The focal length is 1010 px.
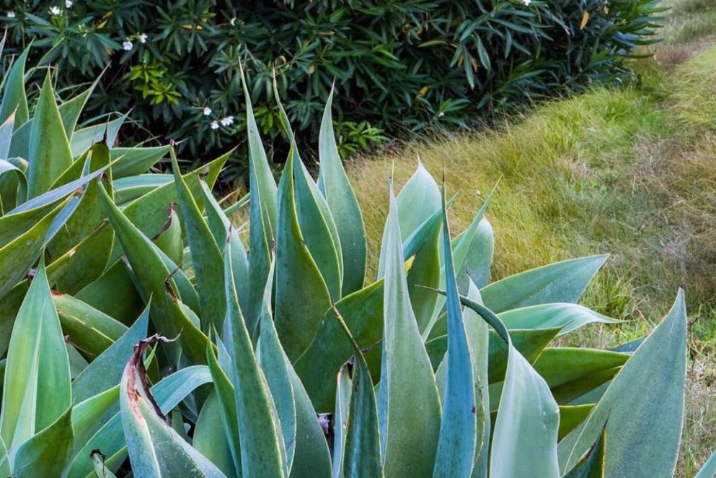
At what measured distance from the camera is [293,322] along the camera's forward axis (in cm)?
147

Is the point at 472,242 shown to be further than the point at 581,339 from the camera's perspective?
No

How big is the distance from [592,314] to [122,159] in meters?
1.22

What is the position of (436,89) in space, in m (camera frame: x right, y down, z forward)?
(0.44, -0.84, 5.85)

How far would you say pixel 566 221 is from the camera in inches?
168

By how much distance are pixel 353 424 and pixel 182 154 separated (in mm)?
4959

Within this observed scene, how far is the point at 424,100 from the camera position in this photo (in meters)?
5.81

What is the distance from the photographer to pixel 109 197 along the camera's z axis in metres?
1.57

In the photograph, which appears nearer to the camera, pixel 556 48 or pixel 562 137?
pixel 562 137

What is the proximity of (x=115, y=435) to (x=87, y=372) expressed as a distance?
192mm

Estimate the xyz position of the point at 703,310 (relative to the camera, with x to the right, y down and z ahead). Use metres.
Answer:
(1.18, 0.25, 3.57)

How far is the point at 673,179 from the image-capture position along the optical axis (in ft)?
14.5

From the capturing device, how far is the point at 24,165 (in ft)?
6.22

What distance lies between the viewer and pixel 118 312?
5.51ft

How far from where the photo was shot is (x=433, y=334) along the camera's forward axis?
1.55 m

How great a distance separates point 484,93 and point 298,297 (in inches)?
188

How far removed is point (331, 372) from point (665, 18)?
7.54m

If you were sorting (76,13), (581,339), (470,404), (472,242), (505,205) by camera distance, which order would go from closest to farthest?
(470,404) → (472,242) → (581,339) → (505,205) → (76,13)

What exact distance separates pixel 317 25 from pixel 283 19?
0.31 m

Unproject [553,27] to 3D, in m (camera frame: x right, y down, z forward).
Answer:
(1.13, -1.22, 6.09)

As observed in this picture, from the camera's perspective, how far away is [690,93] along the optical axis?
5414 millimetres

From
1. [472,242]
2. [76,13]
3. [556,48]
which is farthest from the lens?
[556,48]
